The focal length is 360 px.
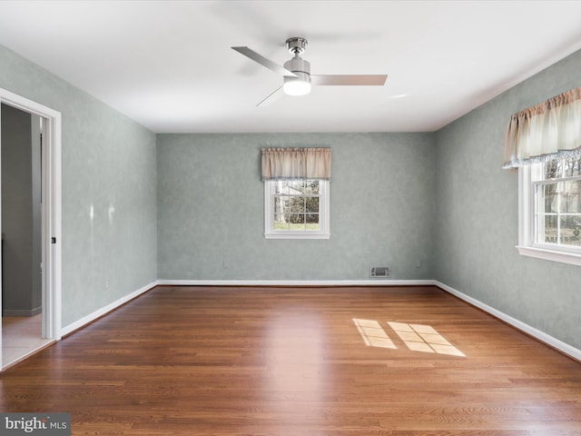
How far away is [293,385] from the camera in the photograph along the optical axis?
253 centimetres

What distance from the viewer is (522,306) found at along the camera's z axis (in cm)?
369

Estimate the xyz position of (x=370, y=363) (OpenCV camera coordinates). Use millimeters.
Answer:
(641, 1162, 2891)

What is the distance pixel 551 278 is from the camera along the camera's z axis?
129 inches

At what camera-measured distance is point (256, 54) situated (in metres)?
2.40

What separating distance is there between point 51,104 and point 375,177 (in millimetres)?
4463

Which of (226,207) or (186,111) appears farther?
(226,207)

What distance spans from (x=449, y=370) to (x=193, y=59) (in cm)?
326

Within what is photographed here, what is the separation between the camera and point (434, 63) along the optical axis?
318cm

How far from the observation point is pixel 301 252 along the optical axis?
19.7ft

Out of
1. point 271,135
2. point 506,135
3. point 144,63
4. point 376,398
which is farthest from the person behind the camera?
point 271,135

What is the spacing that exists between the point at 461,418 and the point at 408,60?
2.73m

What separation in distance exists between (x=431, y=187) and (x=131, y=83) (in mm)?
4651

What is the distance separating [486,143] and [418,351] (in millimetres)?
2682

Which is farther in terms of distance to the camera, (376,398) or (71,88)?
(71,88)

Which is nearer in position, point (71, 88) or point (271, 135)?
point (71, 88)

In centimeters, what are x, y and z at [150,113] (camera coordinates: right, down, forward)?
(-186, -138, 480)

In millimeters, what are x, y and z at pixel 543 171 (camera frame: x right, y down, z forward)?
(2456, -454, 3520)

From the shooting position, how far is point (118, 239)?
4.71m

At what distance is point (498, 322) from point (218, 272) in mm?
4044

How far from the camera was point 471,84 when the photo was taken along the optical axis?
3.69m

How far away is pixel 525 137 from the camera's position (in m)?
3.50

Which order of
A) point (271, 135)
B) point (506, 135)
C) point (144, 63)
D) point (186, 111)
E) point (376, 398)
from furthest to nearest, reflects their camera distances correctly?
point (271, 135), point (186, 111), point (506, 135), point (144, 63), point (376, 398)
